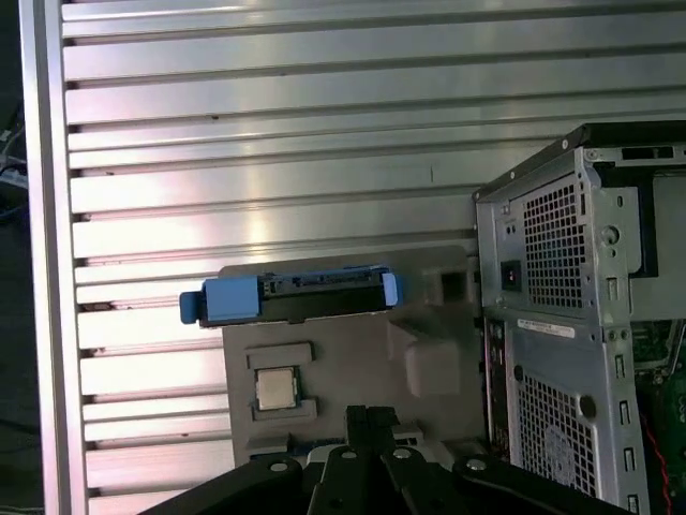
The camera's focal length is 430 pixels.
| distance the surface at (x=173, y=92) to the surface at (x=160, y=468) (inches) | 13.1 |
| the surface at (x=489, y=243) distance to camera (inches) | 14.5 |
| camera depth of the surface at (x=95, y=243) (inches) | 14.7 |
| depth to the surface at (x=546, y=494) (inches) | 3.8 |
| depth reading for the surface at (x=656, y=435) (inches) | 14.1 |
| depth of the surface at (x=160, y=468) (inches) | 14.4 |
